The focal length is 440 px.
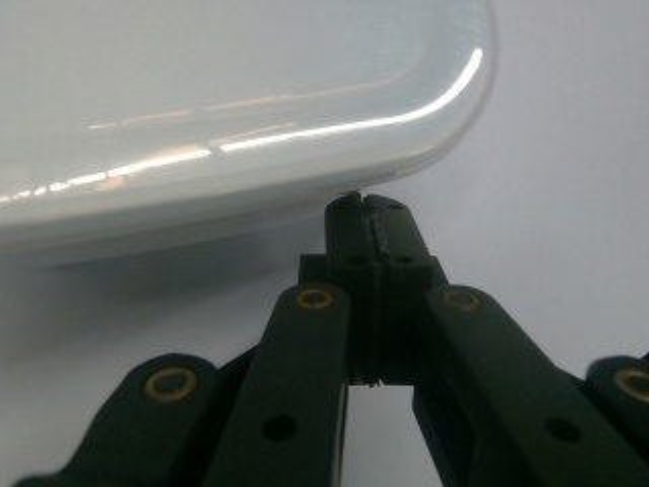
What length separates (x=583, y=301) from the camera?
0.507ft

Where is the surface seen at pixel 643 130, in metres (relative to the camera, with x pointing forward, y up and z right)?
(0.175, 0.046, 0.130)

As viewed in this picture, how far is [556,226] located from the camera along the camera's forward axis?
0.156 metres

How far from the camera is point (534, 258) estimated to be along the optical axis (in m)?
0.152

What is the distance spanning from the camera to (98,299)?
0.116 metres

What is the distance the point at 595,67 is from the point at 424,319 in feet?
0.512

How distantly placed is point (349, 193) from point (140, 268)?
0.199 ft

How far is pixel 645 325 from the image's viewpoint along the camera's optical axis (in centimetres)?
16.0

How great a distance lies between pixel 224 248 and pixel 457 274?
0.074 meters

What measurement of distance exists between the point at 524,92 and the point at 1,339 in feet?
0.596

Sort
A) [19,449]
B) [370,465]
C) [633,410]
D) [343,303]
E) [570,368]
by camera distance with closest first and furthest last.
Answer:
[633,410], [343,303], [19,449], [370,465], [570,368]

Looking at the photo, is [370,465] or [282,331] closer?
[282,331]

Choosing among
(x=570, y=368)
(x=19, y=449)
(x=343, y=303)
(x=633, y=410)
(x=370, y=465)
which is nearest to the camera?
(x=633, y=410)

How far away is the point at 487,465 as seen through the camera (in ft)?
0.184

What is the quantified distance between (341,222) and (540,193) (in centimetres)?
9.2

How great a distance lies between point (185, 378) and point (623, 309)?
161 mm

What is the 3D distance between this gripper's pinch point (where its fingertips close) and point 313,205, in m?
0.020

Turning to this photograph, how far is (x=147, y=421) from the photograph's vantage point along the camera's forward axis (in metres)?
0.055

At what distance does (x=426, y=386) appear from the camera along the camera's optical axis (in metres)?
0.081

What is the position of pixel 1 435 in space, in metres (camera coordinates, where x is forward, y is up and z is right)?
(0.105, -0.046, -0.077)

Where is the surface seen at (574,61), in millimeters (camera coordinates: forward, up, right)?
(171, 72, 99)

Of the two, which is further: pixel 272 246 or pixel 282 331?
pixel 272 246

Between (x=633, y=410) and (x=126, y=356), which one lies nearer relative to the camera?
(x=633, y=410)

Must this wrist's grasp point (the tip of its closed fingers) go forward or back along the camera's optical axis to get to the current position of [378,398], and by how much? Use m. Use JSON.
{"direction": "forward", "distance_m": 0.023}

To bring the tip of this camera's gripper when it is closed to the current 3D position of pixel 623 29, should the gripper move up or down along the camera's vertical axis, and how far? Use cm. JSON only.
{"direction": "up", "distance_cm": 8.5}

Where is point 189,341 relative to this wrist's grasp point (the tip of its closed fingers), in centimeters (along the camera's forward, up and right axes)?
(1.2, -3.1, -4.3)

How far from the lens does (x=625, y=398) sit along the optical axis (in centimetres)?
5.8
